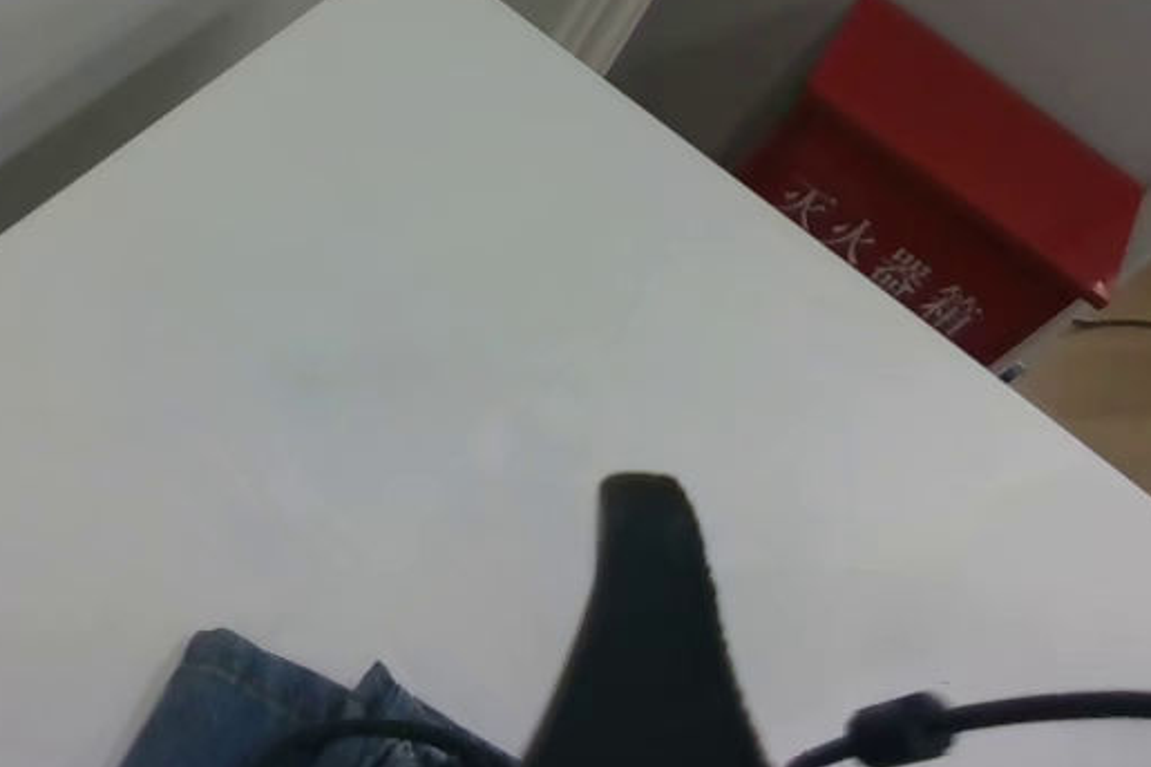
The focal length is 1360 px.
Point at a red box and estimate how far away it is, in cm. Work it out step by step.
Pixel: (950, 200)
Opposite edges: (804, 85), (1100, 302)
Size in pixels = √((1100 - 804)² + (302 - 85)²) = 367 px
Physical size ≈ 36.8 cm
Depth = focal length × physical size / size in pixels = 1360 × 36.8 / 367 = 136.4 cm
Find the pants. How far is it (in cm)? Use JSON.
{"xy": [238, 712], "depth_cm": 50.2}
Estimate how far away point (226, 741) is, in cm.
49.3
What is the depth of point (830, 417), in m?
0.73
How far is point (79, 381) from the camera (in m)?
0.56
